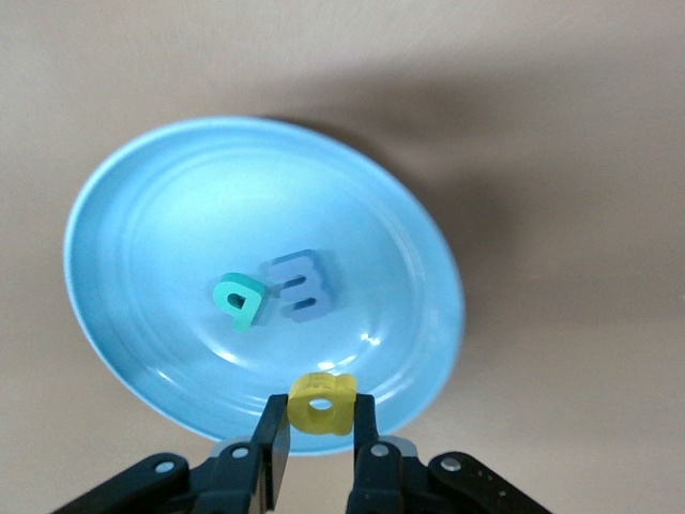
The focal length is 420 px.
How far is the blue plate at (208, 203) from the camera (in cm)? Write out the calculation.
Actual size ≈ 18.8 cm
Edge pixels: (66, 284), (455, 269)
Size in pixels = √((455 − 66)² + (284 − 269)²) = 389 px
Distance = focal length × actual size ÷ size in pixels = 420 × 18.8 ÷ 389 = 20.3 cm
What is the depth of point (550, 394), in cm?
24.0
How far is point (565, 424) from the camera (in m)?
0.250
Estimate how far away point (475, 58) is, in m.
0.165
